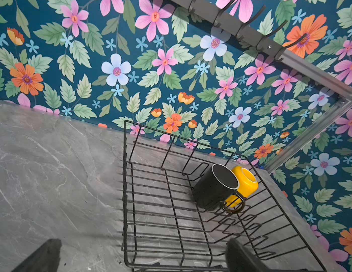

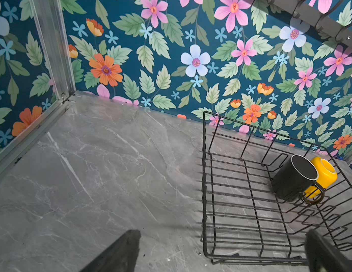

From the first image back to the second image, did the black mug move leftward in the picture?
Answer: no
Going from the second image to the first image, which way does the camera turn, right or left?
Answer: right
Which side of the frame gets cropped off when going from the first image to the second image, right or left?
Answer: right
